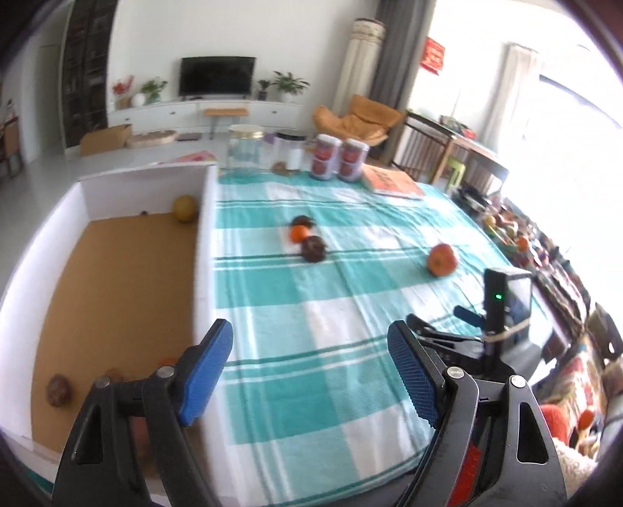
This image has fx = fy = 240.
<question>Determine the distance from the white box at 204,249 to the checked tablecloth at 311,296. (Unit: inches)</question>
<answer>roughly 6.8 inches</answer>
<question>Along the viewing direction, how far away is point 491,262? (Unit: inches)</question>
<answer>roughly 21.7 inches</answer>
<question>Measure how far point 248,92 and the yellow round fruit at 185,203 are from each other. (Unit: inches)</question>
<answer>roughly 105.4 inches</answer>
